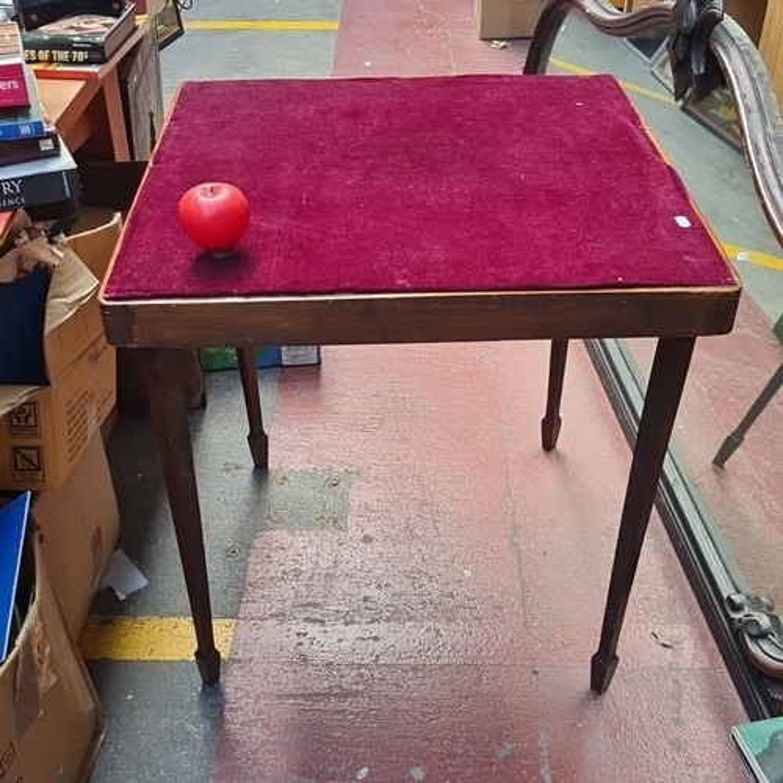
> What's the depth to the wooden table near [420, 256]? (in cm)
Depth: 165.1 centimeters.
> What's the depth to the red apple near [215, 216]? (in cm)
Depth: 159.0 centimeters.
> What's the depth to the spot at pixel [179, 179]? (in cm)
Depth: 179.9 centimeters.
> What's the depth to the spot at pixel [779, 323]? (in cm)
Depth: 249.0 centimeters.
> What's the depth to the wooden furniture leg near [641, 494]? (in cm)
Depth: 184.6 centimeters.
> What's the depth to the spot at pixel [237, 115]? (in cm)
Depth: 196.0 centimeters.
